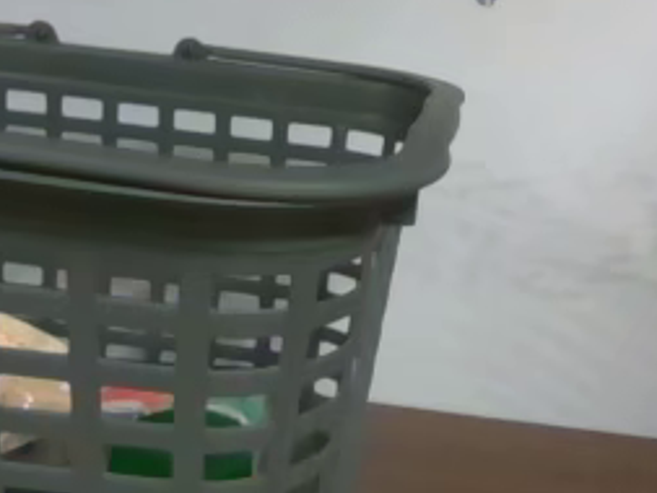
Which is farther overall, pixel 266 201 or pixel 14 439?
pixel 14 439

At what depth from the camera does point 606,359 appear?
25.65 inches

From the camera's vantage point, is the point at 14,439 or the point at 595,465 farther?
the point at 595,465

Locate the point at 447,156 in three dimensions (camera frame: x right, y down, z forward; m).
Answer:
(0.043, -0.032, 0.296)

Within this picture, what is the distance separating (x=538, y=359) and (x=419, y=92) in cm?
27.5

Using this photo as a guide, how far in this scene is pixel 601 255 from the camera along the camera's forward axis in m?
0.63

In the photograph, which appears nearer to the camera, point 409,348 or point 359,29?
point 359,29

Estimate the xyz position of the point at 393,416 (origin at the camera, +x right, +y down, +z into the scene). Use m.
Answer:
(0.054, 0.133, 0.679)

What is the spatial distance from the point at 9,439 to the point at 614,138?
1.468 ft

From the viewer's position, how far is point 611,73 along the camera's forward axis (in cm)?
58.2

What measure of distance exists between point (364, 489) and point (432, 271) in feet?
0.56

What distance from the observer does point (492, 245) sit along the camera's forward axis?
0.64 m

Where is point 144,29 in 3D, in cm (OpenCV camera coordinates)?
(-13.4, -16.1, 63.4)

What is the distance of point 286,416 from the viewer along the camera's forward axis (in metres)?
0.30

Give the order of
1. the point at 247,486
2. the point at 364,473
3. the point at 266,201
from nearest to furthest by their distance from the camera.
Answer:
the point at 266,201 < the point at 247,486 < the point at 364,473

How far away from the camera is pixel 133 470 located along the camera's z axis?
1.036 ft

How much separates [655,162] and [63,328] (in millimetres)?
443

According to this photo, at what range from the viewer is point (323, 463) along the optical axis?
33.4cm

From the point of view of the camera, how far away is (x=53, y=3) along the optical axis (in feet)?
2.10

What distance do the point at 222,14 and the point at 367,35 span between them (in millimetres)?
108

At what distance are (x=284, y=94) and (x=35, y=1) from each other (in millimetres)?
242

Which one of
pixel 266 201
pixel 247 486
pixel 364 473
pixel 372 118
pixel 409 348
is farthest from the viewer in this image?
pixel 409 348

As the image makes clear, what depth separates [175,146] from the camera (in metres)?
0.54
